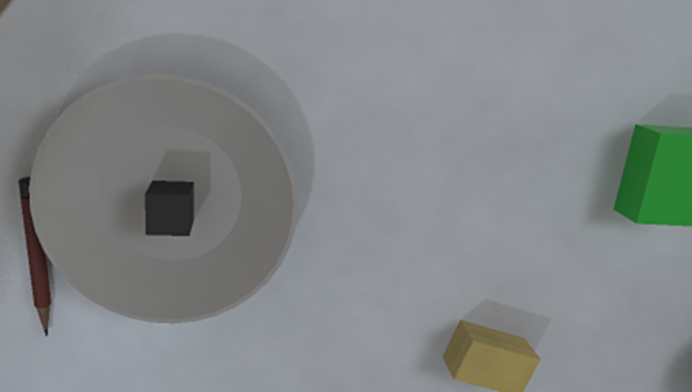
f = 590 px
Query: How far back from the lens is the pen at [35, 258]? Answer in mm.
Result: 357 millimetres
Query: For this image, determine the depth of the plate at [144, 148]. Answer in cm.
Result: 35.0 centimetres
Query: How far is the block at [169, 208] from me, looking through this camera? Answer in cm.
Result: 33.8 centimetres
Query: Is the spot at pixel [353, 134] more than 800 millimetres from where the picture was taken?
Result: no
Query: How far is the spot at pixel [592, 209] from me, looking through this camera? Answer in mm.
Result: 413 millimetres
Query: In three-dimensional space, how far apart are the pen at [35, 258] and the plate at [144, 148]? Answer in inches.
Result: 4.0 inches
